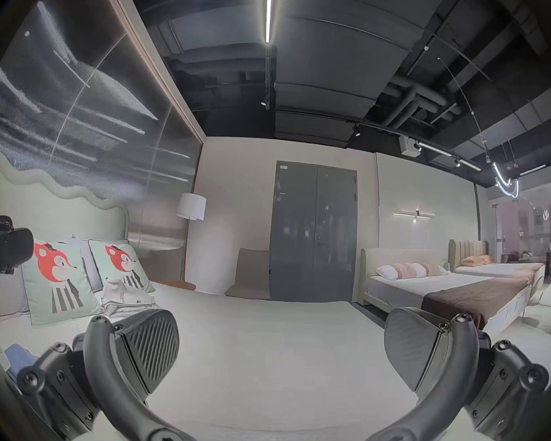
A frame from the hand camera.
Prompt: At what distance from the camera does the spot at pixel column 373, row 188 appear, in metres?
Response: Approx. 3.06 metres

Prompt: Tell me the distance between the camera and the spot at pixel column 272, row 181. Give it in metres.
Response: Approx. 3.04 metres

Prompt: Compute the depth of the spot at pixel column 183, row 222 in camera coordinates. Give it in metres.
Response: Approx. 2.71 metres

